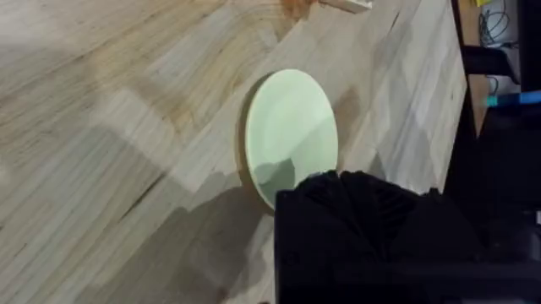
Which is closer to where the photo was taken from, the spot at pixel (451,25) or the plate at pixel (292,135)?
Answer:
The plate at pixel (292,135)
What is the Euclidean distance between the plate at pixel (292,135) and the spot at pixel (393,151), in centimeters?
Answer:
Around 22.4 cm
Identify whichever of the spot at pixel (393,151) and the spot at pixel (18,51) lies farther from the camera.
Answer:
The spot at pixel (393,151)
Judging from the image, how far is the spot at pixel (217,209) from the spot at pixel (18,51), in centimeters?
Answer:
Around 12.3 cm
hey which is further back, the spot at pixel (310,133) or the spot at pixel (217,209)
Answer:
The spot at pixel (310,133)
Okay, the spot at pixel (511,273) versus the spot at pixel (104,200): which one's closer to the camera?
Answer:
The spot at pixel (511,273)
